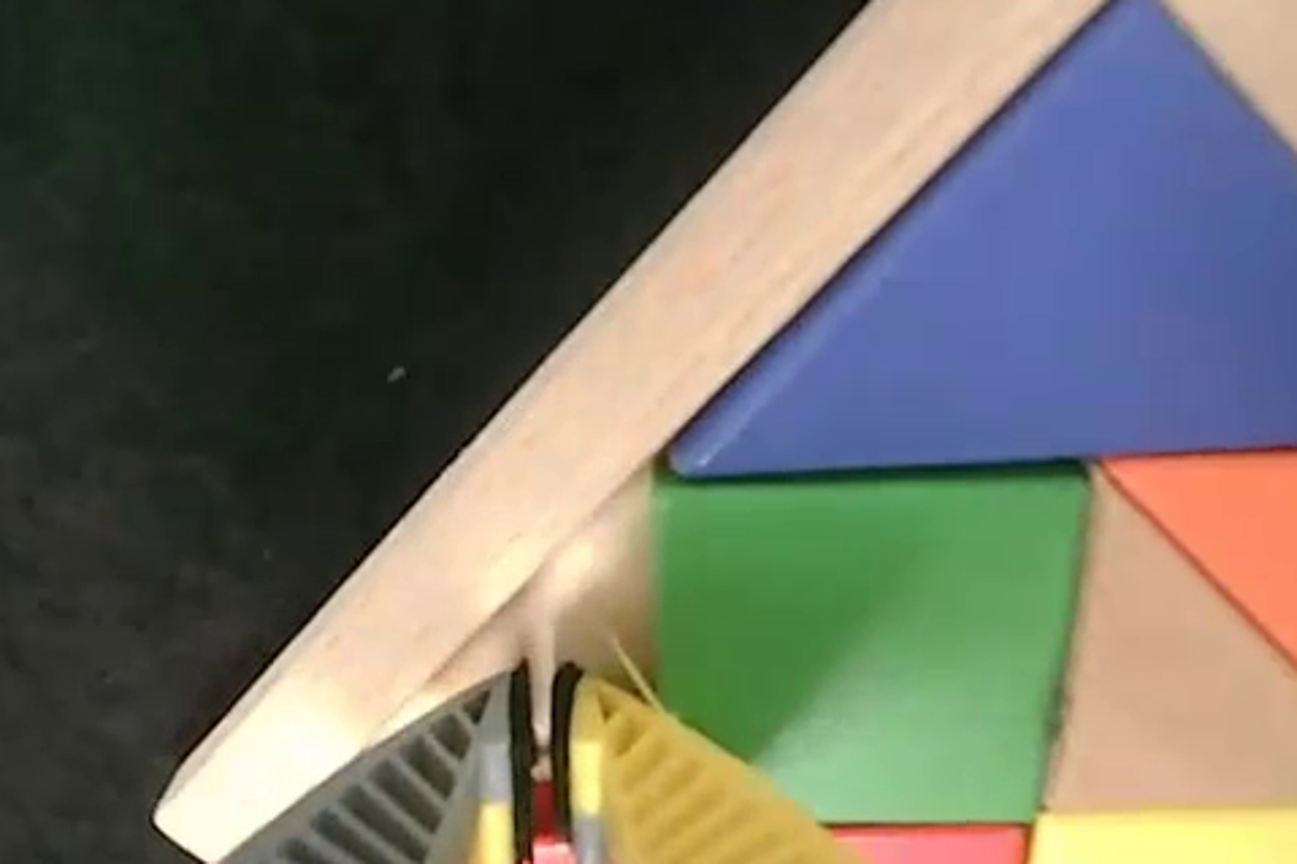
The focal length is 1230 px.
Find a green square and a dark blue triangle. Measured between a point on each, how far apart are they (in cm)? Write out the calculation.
Green square: at (865, 635), depth: about 12.5 cm
Dark blue triangle: at (1108, 269), depth: about 10.6 cm
Gap in the image plane: about 3.7 cm
Depth gap = 12.5 - 10.6 = 1.9 cm
Distance = sqrt(gap in the image plane^2 + depth gap^2) = sqrt(3.7^2 + 1.9^2) = 4.2 cm
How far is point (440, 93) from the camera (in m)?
0.108
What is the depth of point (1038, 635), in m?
0.124
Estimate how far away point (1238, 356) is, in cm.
11.0
